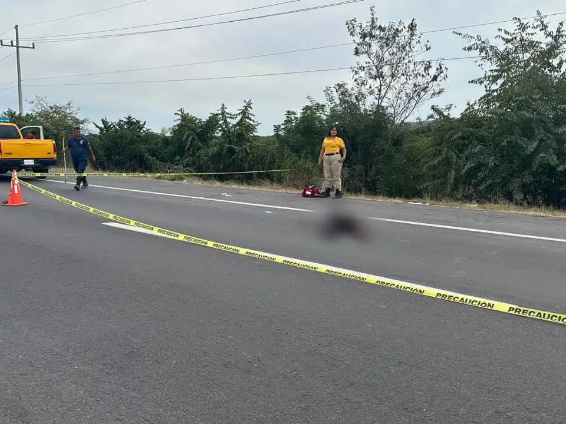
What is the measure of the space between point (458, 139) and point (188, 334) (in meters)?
12.7

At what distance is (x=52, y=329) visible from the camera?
4158 mm

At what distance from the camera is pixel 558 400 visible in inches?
124

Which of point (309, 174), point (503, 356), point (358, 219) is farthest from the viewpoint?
point (309, 174)

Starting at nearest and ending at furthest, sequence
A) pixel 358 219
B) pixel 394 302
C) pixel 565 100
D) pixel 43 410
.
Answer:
1. pixel 43 410
2. pixel 394 302
3. pixel 358 219
4. pixel 565 100

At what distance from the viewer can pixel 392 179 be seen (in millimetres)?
19832

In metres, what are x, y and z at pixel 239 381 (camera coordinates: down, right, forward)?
(1.04, -0.27, 3.35)

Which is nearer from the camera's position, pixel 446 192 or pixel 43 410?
pixel 43 410

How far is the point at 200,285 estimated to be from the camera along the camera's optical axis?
17.5 ft

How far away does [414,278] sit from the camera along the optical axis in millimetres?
5660

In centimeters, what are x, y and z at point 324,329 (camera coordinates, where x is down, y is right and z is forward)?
(90, 32, 420)

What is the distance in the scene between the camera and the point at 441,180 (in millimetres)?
15238

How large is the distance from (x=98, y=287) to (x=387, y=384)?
3.14m

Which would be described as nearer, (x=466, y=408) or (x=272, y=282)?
(x=466, y=408)

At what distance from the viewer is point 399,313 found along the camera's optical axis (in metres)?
4.55

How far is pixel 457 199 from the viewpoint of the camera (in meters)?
14.6

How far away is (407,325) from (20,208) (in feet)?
29.1

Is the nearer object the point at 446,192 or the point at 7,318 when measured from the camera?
the point at 7,318

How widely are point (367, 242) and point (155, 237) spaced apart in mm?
2992

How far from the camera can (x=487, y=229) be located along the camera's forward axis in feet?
28.7

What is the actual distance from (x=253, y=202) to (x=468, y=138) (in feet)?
21.6

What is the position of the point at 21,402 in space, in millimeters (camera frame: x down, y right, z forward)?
(1079, -1480, 3061)

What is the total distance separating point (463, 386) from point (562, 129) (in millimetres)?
11130
